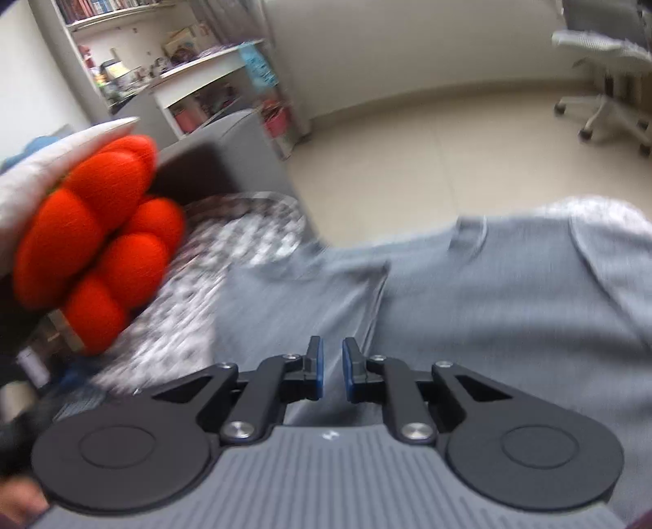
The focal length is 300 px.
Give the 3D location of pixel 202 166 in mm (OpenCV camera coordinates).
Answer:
(-220, -183, 481)

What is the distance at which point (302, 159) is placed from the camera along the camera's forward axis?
1.615 metres

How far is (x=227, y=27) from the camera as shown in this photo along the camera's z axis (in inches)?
50.58

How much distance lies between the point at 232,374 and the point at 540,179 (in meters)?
1.136

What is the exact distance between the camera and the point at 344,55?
149.4cm

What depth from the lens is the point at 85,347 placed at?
0.331 meters

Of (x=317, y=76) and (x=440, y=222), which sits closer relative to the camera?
(x=440, y=222)

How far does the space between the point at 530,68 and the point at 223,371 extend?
7.023 ft

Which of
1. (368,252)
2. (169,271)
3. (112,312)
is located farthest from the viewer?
(169,271)

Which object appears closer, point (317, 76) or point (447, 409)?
point (447, 409)

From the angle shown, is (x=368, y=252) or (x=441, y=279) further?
(x=368, y=252)

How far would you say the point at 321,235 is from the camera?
107.4 cm

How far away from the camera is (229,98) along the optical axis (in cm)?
149.1

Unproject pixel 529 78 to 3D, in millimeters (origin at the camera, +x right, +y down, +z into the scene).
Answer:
(1250, -1185, 1276)

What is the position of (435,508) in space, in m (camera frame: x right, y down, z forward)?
(0.017, 0.038, 0.035)

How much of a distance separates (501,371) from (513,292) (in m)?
0.064

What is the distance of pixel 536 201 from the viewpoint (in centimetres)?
78.5

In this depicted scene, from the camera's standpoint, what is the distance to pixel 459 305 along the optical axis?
211mm

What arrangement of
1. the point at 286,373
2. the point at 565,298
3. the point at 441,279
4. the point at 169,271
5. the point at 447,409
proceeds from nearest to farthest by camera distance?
the point at 447,409 → the point at 286,373 → the point at 565,298 → the point at 441,279 → the point at 169,271

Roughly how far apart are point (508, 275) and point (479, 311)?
0.134 feet

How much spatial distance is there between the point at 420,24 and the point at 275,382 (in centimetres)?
194.4

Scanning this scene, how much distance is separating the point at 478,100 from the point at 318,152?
3.310 feet

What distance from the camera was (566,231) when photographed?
0.207 metres
